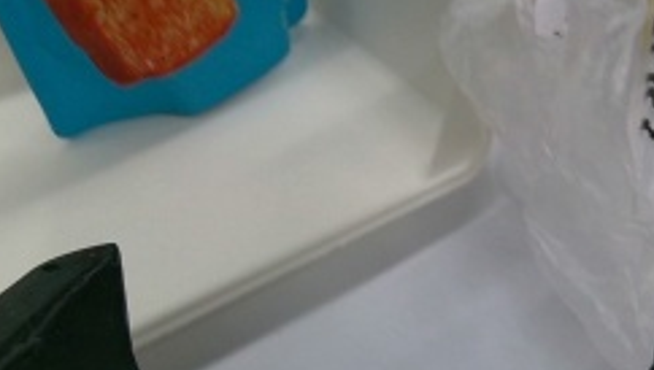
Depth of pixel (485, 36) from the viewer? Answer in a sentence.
The estimated depth of pixel (485, 36) from the camera is 21.6cm.
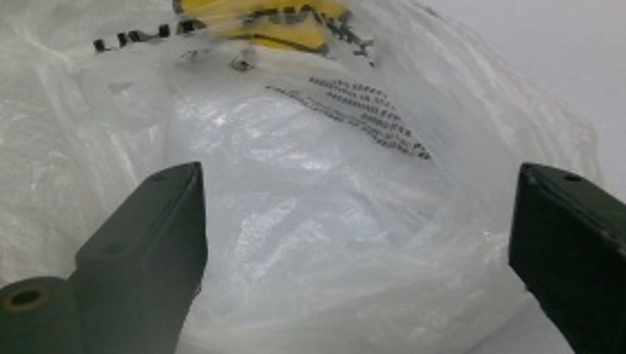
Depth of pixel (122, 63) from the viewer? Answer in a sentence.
The estimated depth of pixel (122, 63) from the camera is 28.4cm.
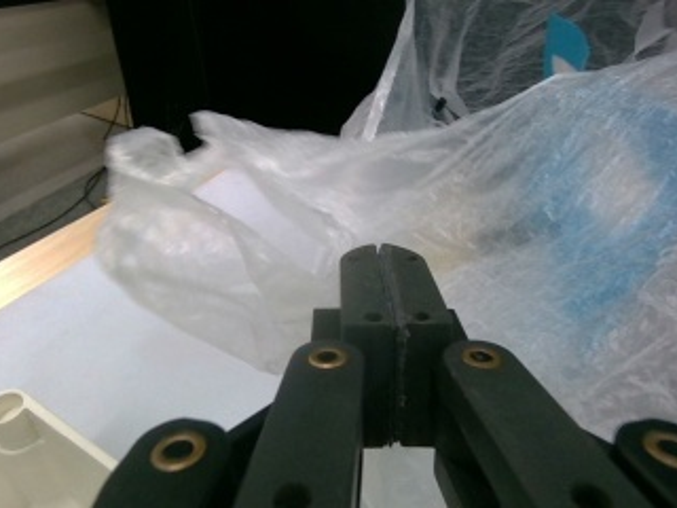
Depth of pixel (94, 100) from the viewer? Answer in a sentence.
The estimated depth of pixel (94, 100) from the camera is 166.0cm.
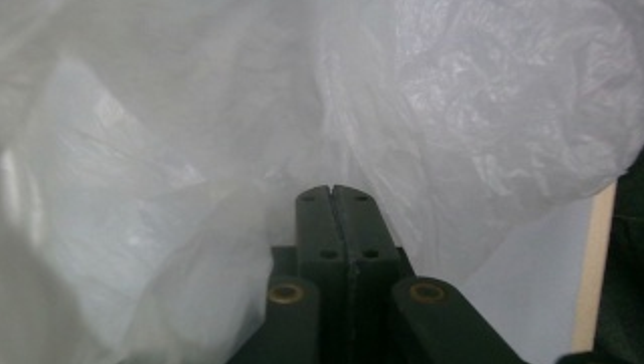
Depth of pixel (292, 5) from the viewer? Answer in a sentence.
The estimated depth of pixel (292, 5) from the camera is 14.9cm.
